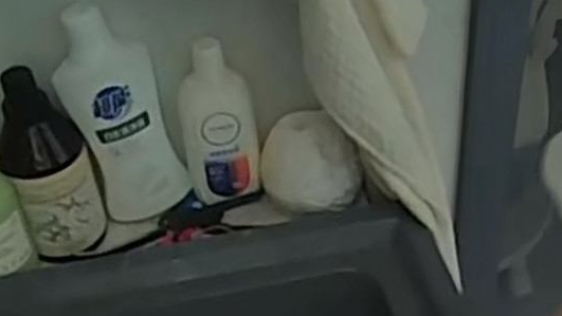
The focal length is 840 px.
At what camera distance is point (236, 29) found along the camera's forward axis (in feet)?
2.604

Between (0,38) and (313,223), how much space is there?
13.45 inches

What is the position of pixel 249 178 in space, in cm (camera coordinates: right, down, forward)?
(-3.4, 2.1, 88.3)

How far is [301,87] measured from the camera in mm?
877

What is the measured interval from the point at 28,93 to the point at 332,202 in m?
0.322

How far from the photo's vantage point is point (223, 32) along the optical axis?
0.798 m

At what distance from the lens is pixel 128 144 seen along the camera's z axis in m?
0.836

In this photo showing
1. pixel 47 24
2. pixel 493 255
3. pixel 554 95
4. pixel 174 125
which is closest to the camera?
pixel 47 24

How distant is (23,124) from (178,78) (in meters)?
0.156

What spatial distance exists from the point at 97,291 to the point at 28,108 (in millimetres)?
185

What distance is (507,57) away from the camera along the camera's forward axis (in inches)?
52.67

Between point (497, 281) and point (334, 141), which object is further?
point (497, 281)

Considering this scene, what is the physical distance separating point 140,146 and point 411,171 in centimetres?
27.0

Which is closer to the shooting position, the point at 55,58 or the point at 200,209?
the point at 55,58

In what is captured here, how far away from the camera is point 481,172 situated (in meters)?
1.548

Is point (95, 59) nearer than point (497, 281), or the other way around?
point (95, 59)

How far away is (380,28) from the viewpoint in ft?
2.382

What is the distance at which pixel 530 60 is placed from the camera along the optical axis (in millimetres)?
1366

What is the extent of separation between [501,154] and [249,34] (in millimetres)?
840

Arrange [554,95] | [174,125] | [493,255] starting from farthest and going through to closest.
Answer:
[493,255], [554,95], [174,125]

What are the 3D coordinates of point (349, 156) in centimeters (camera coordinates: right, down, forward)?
(6.9, -0.1, 85.0)

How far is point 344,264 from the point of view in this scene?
791mm

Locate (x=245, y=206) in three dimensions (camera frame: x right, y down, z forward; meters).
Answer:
(-0.039, 0.052, 0.896)
